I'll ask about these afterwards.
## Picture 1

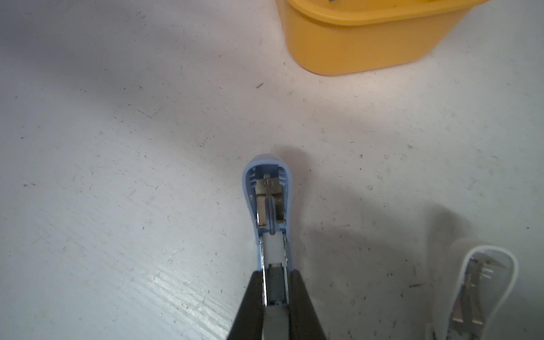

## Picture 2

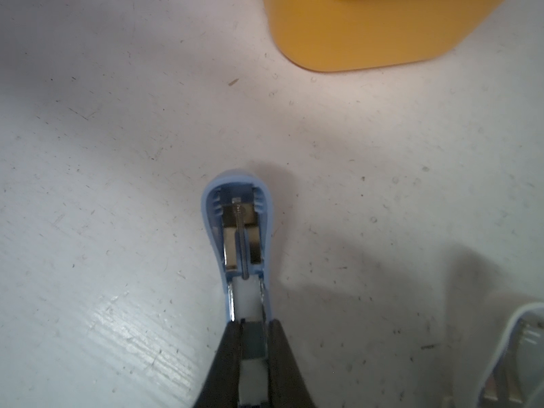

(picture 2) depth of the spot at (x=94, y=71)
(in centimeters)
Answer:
About 15cm from the camera.
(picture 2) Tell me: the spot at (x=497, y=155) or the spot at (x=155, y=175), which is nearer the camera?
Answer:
That's the spot at (x=155, y=175).
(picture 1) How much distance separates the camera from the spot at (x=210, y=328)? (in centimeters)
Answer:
Estimated at 14cm.
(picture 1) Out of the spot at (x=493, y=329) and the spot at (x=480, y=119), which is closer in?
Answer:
The spot at (x=493, y=329), I think.
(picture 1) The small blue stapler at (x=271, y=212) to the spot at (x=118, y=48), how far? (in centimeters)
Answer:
Approximately 22cm.
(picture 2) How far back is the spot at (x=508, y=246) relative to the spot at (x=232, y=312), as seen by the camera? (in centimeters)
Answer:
The gap is 3cm.
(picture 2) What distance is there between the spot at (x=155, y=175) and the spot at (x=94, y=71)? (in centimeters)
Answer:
About 9cm, straight-line.
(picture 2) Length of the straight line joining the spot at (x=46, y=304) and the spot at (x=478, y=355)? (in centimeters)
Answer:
About 21cm, straight-line.
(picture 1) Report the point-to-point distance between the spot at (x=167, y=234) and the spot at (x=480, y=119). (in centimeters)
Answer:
The distance is about 27cm.
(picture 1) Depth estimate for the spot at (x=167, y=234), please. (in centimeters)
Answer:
That's 16cm.
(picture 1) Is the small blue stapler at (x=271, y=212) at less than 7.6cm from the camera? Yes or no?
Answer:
No
